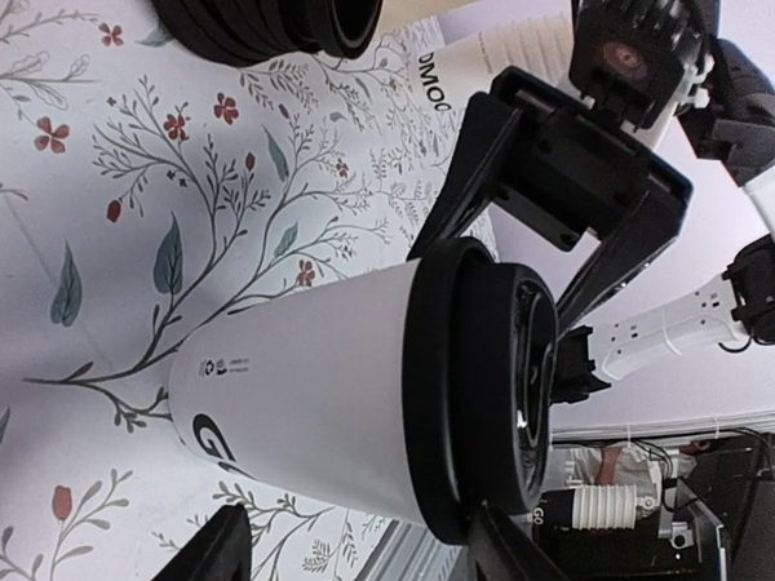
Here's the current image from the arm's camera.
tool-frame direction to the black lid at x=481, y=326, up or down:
up
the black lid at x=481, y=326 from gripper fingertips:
2.1 in
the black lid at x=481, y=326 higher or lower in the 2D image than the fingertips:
higher
